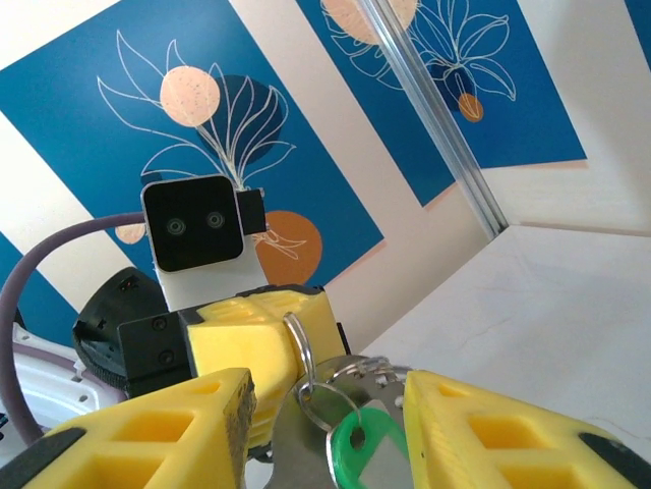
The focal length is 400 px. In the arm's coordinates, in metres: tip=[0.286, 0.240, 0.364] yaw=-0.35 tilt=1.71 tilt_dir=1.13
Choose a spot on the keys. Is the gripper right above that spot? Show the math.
Keys: at (300, 453)
Going straight down, the gripper lands at: (345, 409)
Error right in the picture ~ -0.015 m
Error up in the picture ~ -0.002 m
Picture right, in the arm's axes = (cos(yaw), sin(yaw)) = (cos(-0.35), sin(-0.35)) = (0.939, -0.343)
Picture up, in the arm's axes = (-sin(yaw), cos(yaw)) = (0.343, 0.939)
Move = error right * picture right + error up * picture up = -0.015 * (0.939, -0.343) + (-0.002) * (0.343, 0.939) = (-0.015, 0.003) m
Target = tip + move = (0.286, 0.240) + (-0.015, 0.003) = (0.271, 0.243) m
Distance to move = sqrt((-0.015)**2 + 0.003**2) = 0.015 m
Lined up (within 0.02 m)? 0.015 < 0.02, so yes
